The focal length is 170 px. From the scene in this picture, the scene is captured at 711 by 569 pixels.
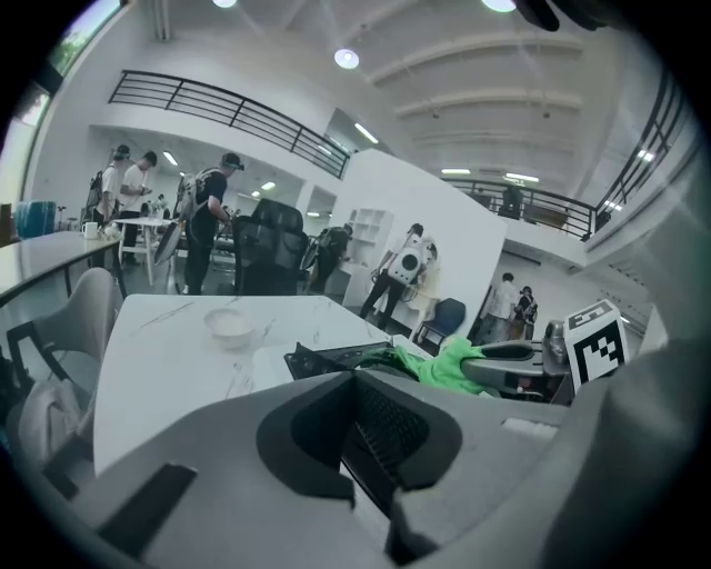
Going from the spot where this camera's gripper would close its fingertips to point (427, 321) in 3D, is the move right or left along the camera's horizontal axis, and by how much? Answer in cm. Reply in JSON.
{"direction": "right", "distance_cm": 101.2}

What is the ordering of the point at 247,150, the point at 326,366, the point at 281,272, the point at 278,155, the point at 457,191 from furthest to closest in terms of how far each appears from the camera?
the point at 278,155 > the point at 247,150 > the point at 457,191 > the point at 281,272 > the point at 326,366

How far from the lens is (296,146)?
3197 mm

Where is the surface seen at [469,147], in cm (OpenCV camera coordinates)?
(407.3, -493.1, 419.7)

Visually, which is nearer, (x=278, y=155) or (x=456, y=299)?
(x=456, y=299)

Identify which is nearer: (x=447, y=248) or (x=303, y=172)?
(x=447, y=248)

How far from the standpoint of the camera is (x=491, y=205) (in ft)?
10.429

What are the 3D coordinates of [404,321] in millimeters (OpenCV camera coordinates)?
(877, 604, 2785)

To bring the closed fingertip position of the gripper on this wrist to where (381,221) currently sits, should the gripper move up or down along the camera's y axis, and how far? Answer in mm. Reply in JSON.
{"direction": "up", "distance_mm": 1232}

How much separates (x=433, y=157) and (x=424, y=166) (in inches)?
21.40

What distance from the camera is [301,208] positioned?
12.587ft

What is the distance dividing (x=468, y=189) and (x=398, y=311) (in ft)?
12.284

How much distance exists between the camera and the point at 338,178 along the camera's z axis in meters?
4.135

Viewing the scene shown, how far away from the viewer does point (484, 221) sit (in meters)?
1.958

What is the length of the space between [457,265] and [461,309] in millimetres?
657

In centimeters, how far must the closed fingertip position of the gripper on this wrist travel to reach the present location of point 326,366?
9.9

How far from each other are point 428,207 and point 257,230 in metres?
2.659

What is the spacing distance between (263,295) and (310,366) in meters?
0.983

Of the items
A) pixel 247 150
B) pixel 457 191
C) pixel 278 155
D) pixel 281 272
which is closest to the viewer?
pixel 281 272

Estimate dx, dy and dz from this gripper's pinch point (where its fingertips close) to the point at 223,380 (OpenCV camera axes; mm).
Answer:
(-209, 92, 91)

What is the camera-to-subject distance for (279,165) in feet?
10.175

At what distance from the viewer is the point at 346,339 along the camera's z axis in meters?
0.469

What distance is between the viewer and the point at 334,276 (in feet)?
10.858

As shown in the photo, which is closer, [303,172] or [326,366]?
[326,366]

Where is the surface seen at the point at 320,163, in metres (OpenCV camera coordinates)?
(-0.883, -3.261, 3.831)

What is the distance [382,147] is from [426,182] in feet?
12.159

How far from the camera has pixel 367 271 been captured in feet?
9.776
